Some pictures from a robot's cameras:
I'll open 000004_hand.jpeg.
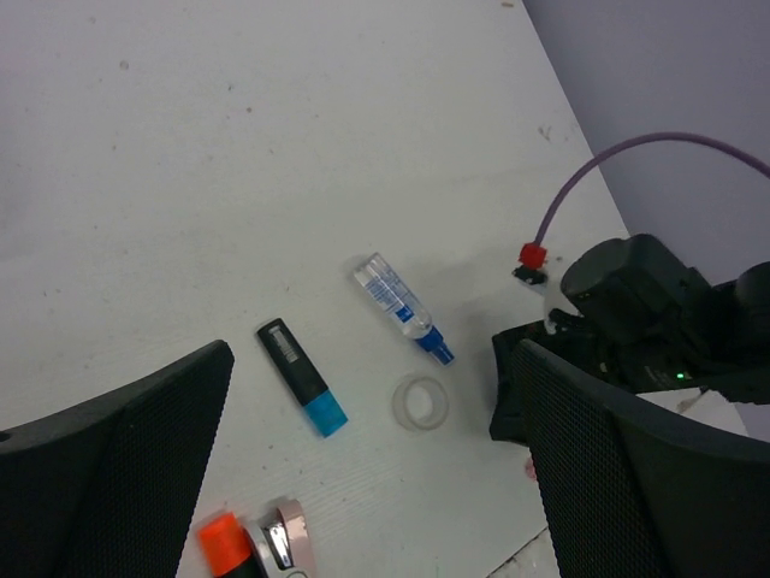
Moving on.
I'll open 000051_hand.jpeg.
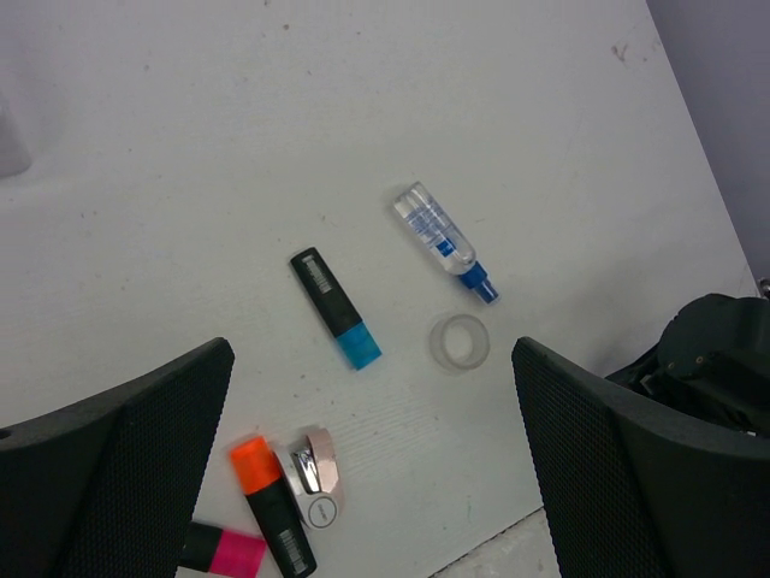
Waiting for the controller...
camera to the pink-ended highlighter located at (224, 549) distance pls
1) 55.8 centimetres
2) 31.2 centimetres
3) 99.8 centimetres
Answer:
2
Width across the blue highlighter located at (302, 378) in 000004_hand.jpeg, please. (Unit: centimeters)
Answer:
2.7 centimetres
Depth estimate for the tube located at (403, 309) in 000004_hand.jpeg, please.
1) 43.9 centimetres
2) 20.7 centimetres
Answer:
1
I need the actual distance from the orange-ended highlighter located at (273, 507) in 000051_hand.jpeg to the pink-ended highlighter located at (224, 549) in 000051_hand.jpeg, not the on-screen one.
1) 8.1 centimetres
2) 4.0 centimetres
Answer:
2
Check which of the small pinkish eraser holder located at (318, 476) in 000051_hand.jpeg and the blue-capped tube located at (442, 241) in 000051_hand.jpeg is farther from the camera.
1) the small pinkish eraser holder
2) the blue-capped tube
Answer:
2
